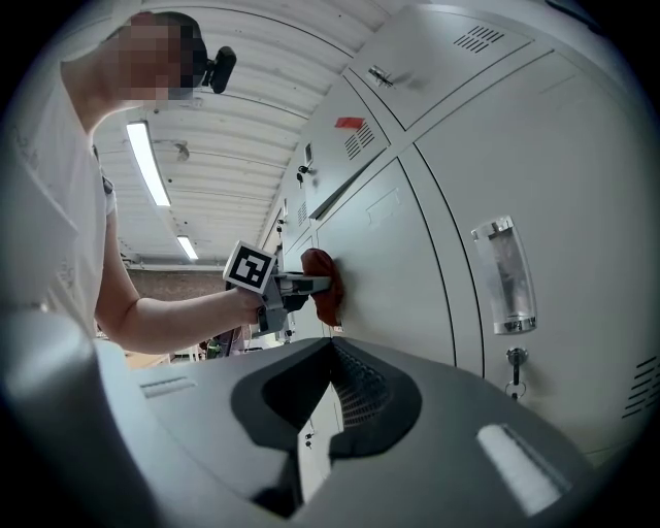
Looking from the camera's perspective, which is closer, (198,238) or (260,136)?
(260,136)

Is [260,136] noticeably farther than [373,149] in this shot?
Yes

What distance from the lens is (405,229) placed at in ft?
0.634

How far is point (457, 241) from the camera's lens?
5.46 inches

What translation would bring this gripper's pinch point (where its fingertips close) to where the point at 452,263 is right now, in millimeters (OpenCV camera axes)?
(136, -51, 37)

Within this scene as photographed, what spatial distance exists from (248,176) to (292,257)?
6.176 feet

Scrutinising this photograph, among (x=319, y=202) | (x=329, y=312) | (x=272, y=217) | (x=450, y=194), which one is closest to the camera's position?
(x=450, y=194)

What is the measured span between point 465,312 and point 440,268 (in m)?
0.055

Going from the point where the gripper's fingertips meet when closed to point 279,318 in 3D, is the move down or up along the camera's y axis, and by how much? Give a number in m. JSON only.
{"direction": "down", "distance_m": 0.050}

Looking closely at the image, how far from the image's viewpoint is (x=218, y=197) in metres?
1.920

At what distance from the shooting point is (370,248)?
24.7cm

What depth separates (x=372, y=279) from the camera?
0.792 feet

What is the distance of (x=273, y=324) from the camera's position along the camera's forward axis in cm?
26.1

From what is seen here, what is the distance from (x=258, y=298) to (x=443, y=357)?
0.275 metres

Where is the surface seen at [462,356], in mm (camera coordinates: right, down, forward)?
(140, 102, 123)

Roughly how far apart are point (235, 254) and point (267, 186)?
2216 millimetres

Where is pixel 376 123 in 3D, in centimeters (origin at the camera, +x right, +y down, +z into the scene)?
(8.3, -25.4, 22.4)

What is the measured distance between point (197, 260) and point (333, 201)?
15.147ft

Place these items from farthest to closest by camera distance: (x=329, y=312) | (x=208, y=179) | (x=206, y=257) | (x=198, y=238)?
(x=206, y=257)
(x=198, y=238)
(x=208, y=179)
(x=329, y=312)

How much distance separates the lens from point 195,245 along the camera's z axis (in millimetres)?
2951

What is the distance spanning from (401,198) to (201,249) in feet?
14.630

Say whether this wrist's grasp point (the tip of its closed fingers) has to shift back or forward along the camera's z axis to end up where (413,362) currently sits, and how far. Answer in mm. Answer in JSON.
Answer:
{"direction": "back", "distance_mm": 39}

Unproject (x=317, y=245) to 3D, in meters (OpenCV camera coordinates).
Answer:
(-0.038, -0.041, 0.402)

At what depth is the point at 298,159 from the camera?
1.828ft

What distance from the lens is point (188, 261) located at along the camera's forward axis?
3178mm

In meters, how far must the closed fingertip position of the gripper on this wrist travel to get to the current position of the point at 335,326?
0.234

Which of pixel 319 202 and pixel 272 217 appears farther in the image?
pixel 272 217
